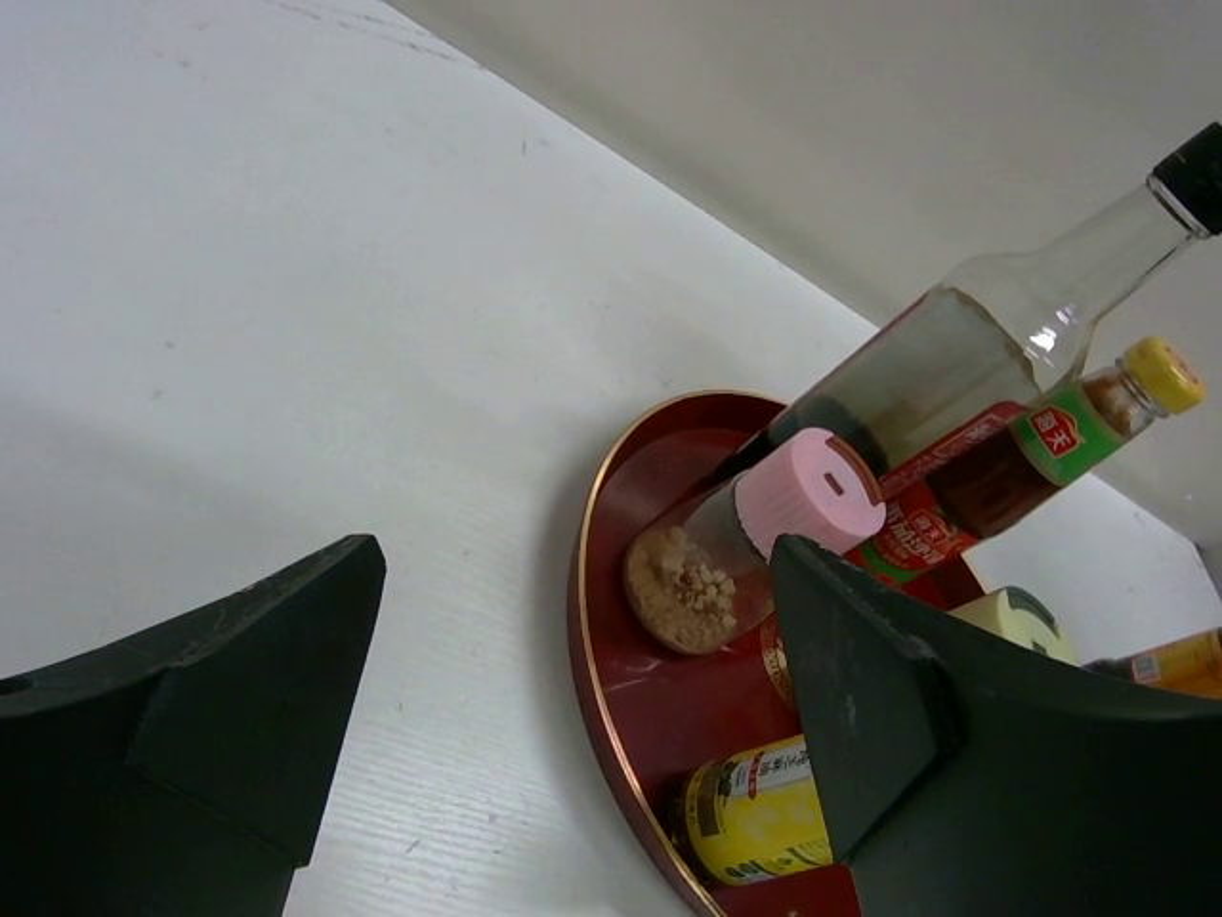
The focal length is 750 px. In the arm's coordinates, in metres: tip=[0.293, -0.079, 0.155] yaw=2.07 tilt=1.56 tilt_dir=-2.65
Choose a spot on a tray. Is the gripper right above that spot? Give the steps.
Tray: at (663, 711)
Where the gripper would land: (350, 752)
Offset right in the image ≈ 0.123 m
Offset up in the image ≈ 0.036 m
Image right, in the arm's axes = (cos(yaw), sin(yaw)) = (cos(2.07), sin(2.07)) = (-0.479, 0.878)
Image up, in the arm's axes = (-sin(yaw), cos(yaw)) = (-0.878, -0.479)
Move = offset right × image right + offset up × image up = 0.123 × (-0.479, 0.878) + 0.036 × (-0.878, -0.479) = (-0.091, 0.091) m
Target = tip + move = (0.293, -0.079) + (-0.091, 0.091) = (0.202, 0.012) m
Length of the move = √((-0.091)² + 0.091²) = 0.129 m
Lined up (within 0.02 m)? 0.129 ≥ 0.02, so no
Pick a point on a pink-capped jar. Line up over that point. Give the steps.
Pink-capped jar: at (697, 581)
Where the gripper would land: (350, 752)
Offset right in the image ≈ 0.114 m
Offset up in the image ≈ 0.076 m
Image right, in the arm's axes = (cos(yaw), sin(yaw)) = (cos(2.07), sin(2.07)) = (-0.479, 0.878)
Image up, in the arm's axes = (-sin(yaw), cos(yaw)) = (-0.878, -0.479)
Move = offset right × image right + offset up × image up = 0.114 × (-0.479, 0.878) + 0.076 × (-0.878, -0.479) = (-0.121, 0.064) m
Target = tip + move = (0.293, -0.079) + (-0.121, 0.064) = (0.172, -0.015) m
Length of the move = √((-0.121)² + 0.064²) = 0.137 m
Lined up before the move (within 0.02 m)? 0.137 ≥ 0.02, so no
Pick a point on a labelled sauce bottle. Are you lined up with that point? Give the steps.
Labelled sauce bottle: at (1003, 329)
Where the gripper would land: (350, 752)
Offset right in the image ≈ 0.165 m
Offset up in the image ≈ 0.136 m
Image right, in the arm's axes = (cos(yaw), sin(yaw)) = (cos(2.07), sin(2.07)) = (-0.479, 0.878)
Image up, in the arm's axes = (-sin(yaw), cos(yaw)) = (-0.878, -0.479)
Move = offset right × image right + offset up × image up = 0.165 × (-0.479, 0.878) + 0.136 × (-0.878, -0.479) = (-0.198, 0.080) m
Target = tip + move = (0.293, -0.079) + (-0.198, 0.080) = (0.095, 0.001) m
Length of the move = √((-0.198)² + 0.080²) = 0.214 m
Lined up (within 0.02 m)? 0.214 ≥ 0.02, so no
